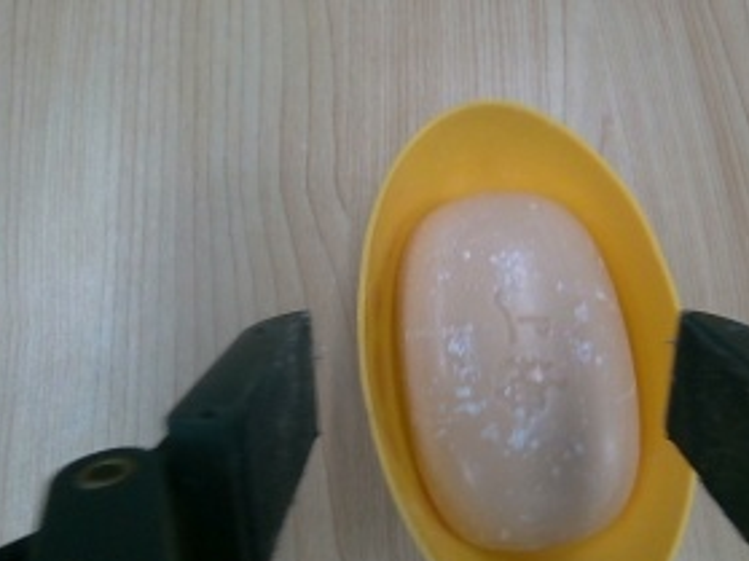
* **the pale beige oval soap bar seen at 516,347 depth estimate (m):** 0.139
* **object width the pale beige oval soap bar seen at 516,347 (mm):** 55
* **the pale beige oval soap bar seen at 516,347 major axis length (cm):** 8.8
